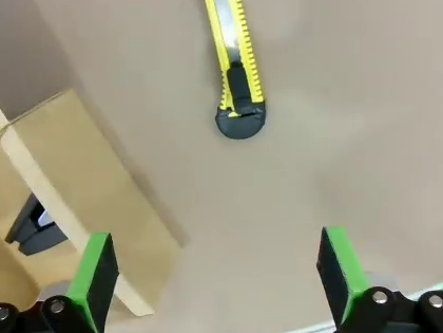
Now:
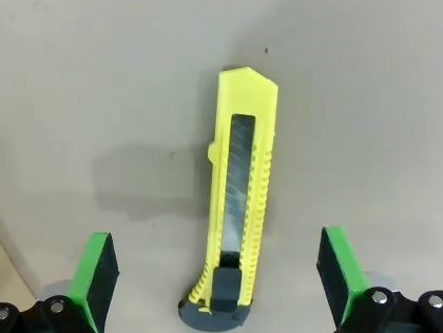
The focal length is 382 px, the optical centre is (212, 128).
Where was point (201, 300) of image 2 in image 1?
[229, 108]
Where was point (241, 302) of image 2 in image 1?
[253, 100]
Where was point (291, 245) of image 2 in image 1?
[275, 46]
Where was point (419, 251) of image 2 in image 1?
[374, 33]
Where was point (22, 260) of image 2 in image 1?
[106, 124]
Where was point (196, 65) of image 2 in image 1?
out of view
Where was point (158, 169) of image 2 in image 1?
[177, 15]
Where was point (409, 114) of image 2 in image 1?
out of view
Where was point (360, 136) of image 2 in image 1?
out of view
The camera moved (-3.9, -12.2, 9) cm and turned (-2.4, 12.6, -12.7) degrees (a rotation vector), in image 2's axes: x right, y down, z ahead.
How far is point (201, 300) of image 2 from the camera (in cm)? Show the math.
Match in image 1: (229, 108)
Lens distortion: too large to triangulate
Depth by eye ~ 18.8 cm
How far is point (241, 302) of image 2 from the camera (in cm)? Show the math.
Match in image 1: (253, 100)
Lens distortion: too large to triangulate
Depth by eye ~ 18.4 cm
